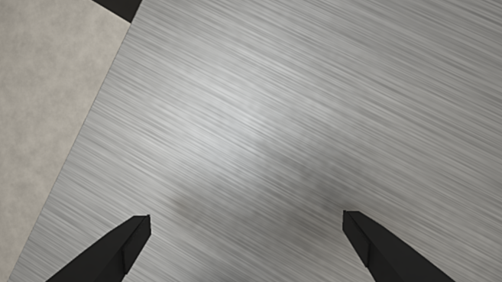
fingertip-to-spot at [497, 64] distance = 16.2 centimetres
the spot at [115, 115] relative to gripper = left 8.5 centimetres / up 5.1 centimetres / forward 4.2 centimetres
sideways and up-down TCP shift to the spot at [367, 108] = right 7.0 centimetres / up 5.8 centimetres
